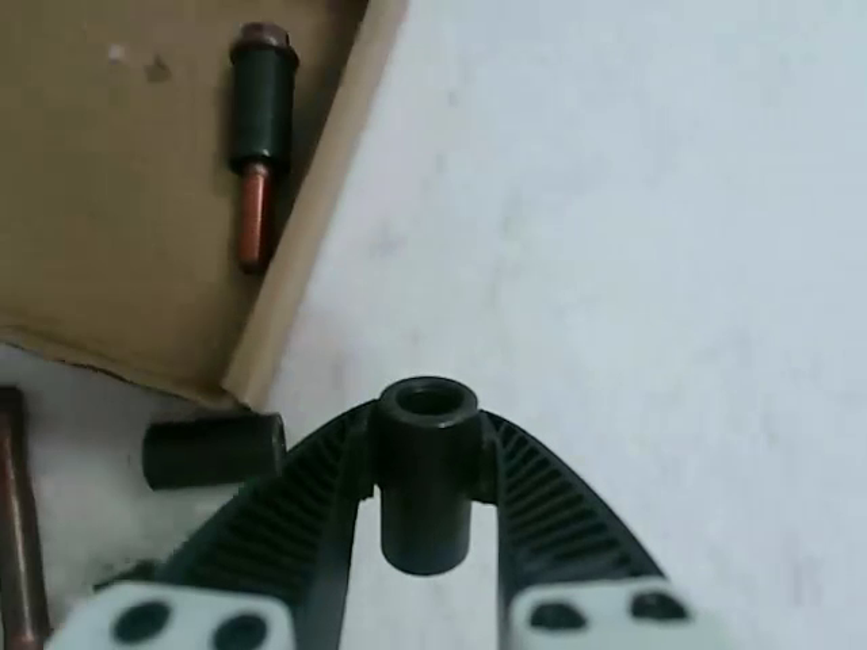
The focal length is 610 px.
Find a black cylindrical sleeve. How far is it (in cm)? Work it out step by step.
Location: (427, 474)
Edges: (434, 377), (434, 574)
Span in pixels = 574 - 377 = 197 px
Physical span ~ 4.1 cm
Distance from the camera = focal length * physical span / span in pixels = 610 * 4.1 / 197 = 12.7 cm
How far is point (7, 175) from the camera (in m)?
0.18
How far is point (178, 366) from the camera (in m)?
0.17
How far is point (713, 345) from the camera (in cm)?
19.6
